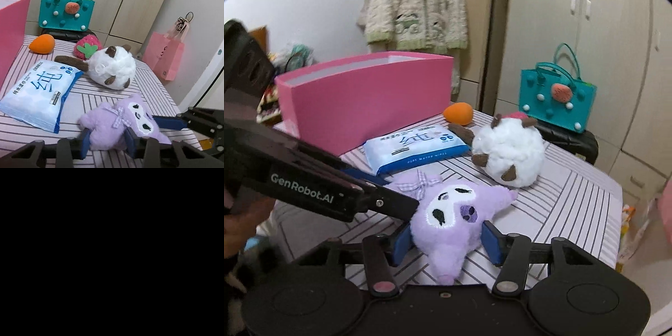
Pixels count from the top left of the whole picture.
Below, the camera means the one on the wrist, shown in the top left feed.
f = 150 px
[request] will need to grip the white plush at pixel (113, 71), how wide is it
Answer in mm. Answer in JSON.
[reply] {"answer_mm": 80}
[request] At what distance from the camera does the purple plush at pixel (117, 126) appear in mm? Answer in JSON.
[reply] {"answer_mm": 152}
